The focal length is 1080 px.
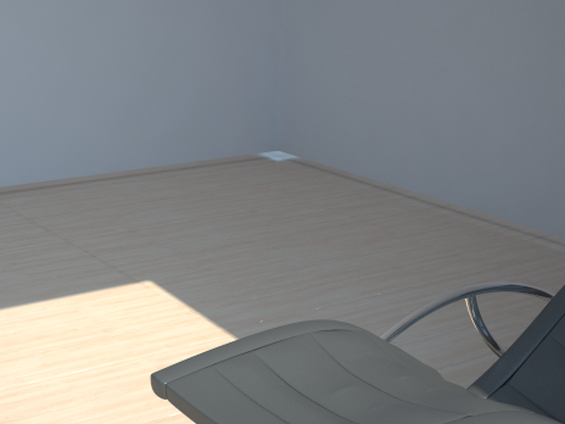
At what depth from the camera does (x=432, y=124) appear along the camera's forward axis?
6.74 metres

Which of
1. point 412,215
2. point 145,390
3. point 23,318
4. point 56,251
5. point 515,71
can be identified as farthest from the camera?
point 412,215

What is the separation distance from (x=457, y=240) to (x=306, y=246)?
86cm

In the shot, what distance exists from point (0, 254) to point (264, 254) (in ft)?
4.54

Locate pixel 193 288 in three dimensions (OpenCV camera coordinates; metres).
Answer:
(-0.43, 0.36, 5.16)

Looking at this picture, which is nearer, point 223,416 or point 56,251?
point 223,416

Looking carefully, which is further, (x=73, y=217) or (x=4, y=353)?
(x=73, y=217)

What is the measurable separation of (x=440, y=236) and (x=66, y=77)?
2.55 meters

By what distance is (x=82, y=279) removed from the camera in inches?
205

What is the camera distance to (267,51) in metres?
7.75

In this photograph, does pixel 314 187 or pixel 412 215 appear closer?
pixel 412 215

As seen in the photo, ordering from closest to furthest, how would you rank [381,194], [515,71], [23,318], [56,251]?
[23,318], [56,251], [515,71], [381,194]

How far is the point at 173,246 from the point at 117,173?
5.21 ft

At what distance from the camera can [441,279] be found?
17.9 ft

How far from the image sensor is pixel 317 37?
24.6ft

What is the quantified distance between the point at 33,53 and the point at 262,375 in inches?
180

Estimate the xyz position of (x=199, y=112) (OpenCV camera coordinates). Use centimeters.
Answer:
(-58, -69, 750)

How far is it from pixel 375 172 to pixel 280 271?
1939mm

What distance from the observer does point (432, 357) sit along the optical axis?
14.8 feet

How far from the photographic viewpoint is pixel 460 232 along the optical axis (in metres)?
6.27

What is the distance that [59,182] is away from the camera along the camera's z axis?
274 inches

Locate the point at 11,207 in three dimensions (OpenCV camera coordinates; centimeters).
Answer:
(-163, -2, 640)

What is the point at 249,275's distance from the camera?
17.6ft
